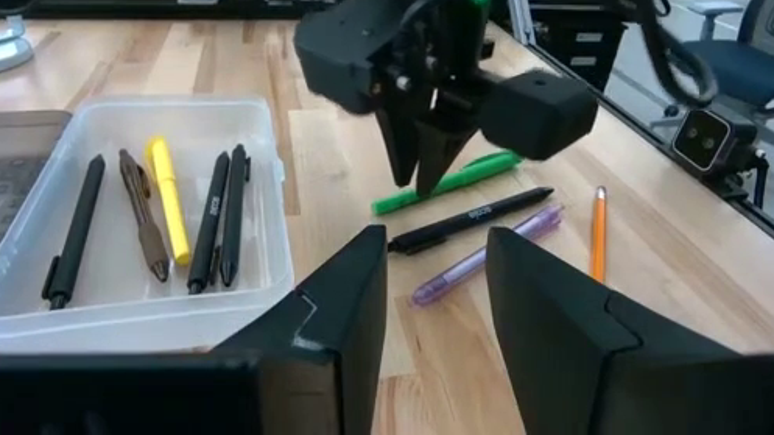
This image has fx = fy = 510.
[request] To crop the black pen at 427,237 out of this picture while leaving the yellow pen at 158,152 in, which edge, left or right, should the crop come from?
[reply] right
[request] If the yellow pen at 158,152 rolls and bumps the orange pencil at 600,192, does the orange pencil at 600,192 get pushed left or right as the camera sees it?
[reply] right
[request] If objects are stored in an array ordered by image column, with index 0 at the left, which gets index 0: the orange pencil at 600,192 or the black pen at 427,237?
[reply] the black pen
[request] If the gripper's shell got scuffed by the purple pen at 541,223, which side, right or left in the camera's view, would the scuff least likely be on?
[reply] left
